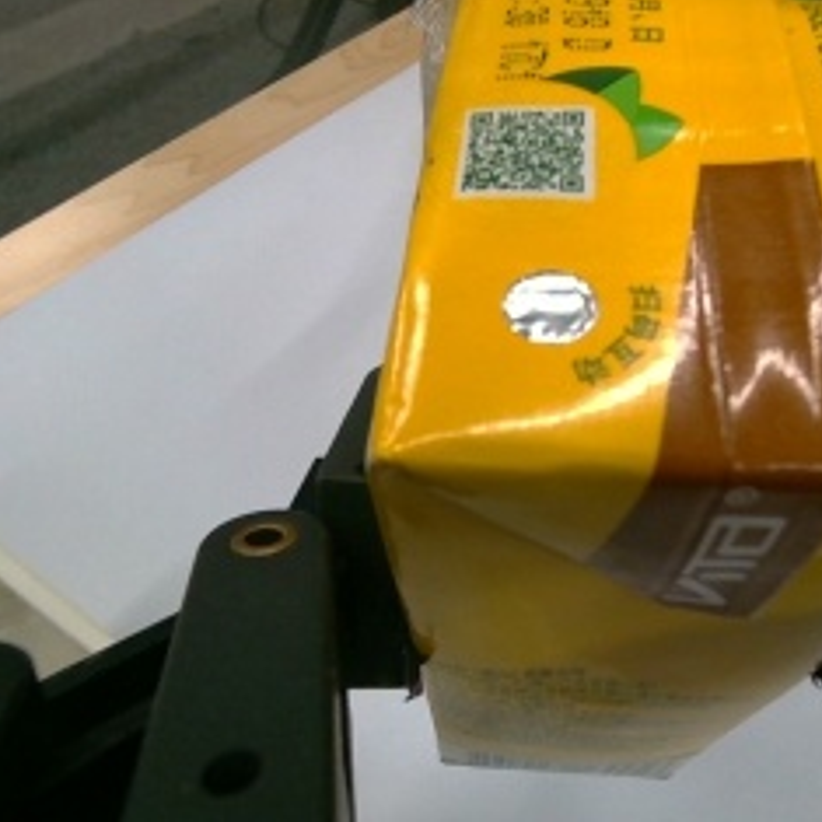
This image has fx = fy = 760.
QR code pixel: <522, 152>
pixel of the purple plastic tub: Not visible
